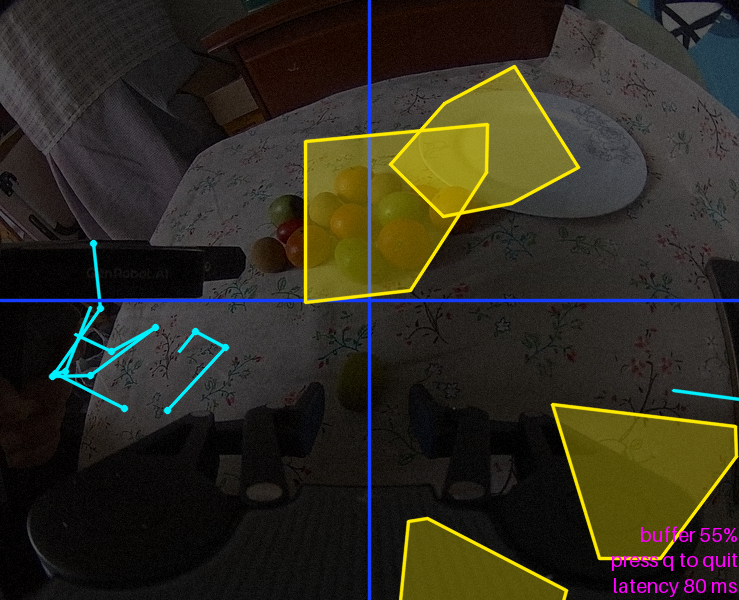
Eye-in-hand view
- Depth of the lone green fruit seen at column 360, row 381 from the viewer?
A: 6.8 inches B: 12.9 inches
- A: 6.8 inches
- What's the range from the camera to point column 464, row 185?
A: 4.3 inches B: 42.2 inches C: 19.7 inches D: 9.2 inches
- D: 9.2 inches
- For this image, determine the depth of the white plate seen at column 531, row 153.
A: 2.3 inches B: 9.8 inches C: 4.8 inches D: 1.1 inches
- B: 9.8 inches
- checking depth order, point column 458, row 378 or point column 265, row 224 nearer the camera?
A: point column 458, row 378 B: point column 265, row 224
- A: point column 458, row 378
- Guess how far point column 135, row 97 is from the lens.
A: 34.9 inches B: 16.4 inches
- B: 16.4 inches
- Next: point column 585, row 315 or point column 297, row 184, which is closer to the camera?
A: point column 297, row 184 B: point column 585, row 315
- B: point column 585, row 315
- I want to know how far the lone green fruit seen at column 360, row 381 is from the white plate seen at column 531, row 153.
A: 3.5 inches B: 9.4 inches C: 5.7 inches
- B: 9.4 inches
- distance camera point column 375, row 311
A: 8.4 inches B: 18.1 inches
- A: 8.4 inches
